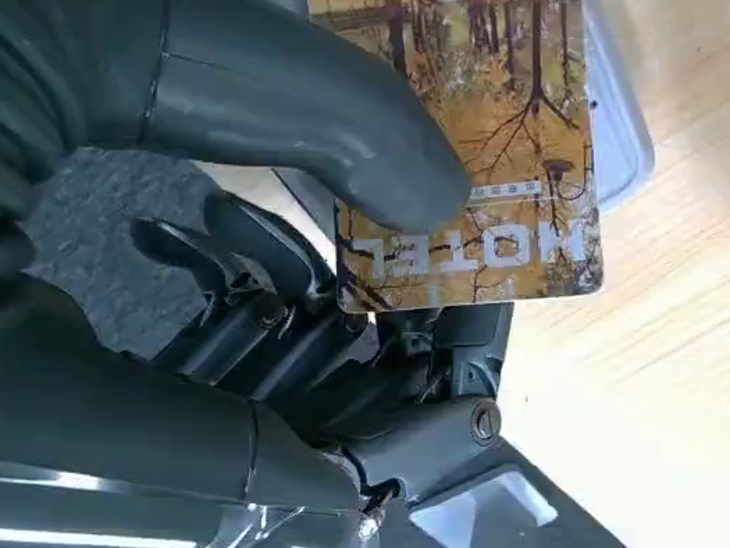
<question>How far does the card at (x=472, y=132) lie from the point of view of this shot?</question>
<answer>The card at (x=472, y=132) sits about 11.1 centimetres away.</answer>
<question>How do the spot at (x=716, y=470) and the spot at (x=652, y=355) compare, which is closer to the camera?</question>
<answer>The spot at (x=652, y=355) is nearer.</answer>
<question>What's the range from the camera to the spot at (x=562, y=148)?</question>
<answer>Approximately 10.9 centimetres.</answer>
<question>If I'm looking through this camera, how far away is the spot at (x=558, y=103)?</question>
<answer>Roughly 10.7 centimetres from the viewpoint.</answer>
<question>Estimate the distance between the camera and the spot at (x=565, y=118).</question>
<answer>10.8 centimetres, roughly.</answer>
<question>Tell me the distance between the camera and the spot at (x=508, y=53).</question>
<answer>Somewhere near 10.8 centimetres.</answer>
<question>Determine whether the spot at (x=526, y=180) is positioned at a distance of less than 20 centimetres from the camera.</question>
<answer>yes</answer>
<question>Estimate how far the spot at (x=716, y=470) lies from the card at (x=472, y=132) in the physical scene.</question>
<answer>Around 27.8 centimetres.</answer>
